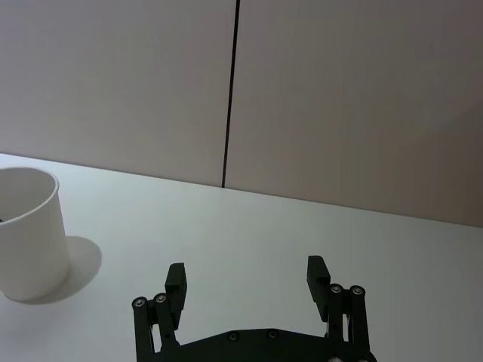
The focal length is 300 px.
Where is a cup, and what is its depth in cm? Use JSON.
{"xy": [27, 236], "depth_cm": 27.9}
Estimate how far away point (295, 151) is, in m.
0.456
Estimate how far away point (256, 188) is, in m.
0.499
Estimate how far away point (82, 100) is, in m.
0.455
